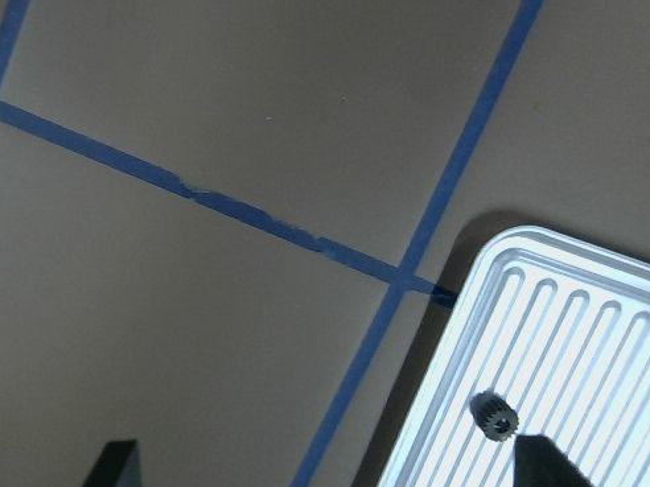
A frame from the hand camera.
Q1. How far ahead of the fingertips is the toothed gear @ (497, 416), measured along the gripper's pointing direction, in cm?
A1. 18.1 centimetres more.

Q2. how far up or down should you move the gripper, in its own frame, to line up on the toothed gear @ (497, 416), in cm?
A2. It's 6.7 centimetres down.

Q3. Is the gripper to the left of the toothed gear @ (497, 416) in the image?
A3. yes

